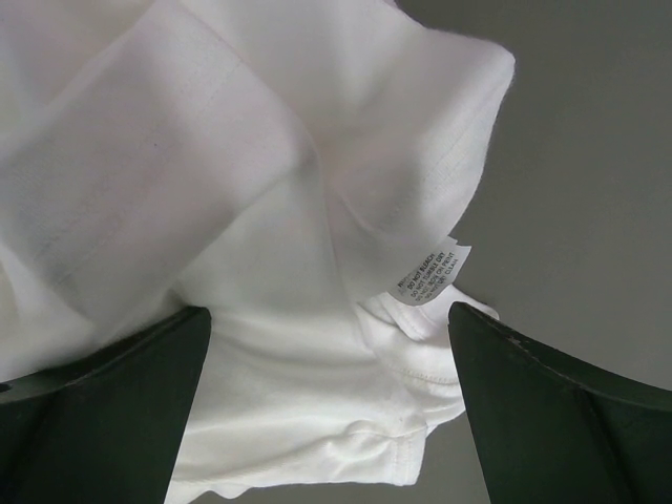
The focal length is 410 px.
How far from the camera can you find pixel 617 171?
0.191m

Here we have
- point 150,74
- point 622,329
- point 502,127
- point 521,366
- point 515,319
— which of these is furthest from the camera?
point 622,329

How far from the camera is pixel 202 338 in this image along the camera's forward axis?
0.139 m

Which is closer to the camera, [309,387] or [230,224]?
[230,224]

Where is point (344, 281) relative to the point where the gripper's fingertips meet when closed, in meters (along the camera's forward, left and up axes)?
(0.006, -0.007, 0.010)

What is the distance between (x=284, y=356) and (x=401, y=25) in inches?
4.90

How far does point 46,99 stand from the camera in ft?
0.369

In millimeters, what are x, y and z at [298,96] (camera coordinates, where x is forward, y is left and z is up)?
(137, 12, 53)

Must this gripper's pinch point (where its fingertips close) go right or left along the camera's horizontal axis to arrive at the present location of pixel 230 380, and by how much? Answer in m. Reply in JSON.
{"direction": "left", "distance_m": 0.036}

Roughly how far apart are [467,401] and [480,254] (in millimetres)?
77

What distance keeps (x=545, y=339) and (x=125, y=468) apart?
0.215 m

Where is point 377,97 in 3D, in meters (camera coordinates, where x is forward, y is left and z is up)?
(0.144, -0.015, 0.056)

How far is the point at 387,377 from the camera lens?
179mm

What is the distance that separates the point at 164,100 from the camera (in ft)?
0.392

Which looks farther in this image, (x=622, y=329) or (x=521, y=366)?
(x=622, y=329)

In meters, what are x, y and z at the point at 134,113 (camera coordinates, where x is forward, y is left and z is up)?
(0.120, 0.059, 0.042)

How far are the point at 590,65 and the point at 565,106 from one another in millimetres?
17

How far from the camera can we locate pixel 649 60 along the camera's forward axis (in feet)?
0.555

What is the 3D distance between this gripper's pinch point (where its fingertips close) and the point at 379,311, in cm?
3.1

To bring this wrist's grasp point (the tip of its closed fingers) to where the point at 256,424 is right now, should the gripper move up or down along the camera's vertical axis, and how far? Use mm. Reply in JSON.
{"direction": "down", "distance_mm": 49}

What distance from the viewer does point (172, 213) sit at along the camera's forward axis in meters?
0.129

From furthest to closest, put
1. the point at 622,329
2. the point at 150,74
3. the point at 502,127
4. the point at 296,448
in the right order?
1. the point at 622,329
2. the point at 296,448
3. the point at 502,127
4. the point at 150,74

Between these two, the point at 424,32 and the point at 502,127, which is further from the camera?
the point at 502,127

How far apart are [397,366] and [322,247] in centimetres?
7.0

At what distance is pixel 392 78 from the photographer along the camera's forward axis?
0.468 feet

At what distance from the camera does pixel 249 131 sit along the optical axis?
127 mm

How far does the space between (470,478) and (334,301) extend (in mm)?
194
